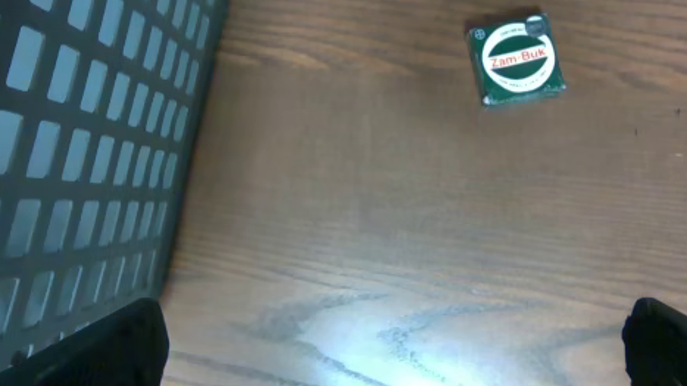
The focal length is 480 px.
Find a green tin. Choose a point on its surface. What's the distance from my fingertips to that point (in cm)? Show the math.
Where the fingertips would meet: at (386, 326), depth ~ 9.5 cm
Green tin: at (512, 47), depth ~ 37.6 cm
Ahead = object depth - fingertip depth = 37.6 - 9.5 = 28.1 cm
Right of the fingertips ~ 9.7 cm
Down from the fingertips ~ -12.0 cm
Straight-line distance = sqrt(ahead**2 + right**2 + down**2) = sqrt(28.1**2 + 9.7**2 + (-12.0)**2) = 32.1 cm
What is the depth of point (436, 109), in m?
0.40
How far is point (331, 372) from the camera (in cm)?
38.0
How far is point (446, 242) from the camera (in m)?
0.39
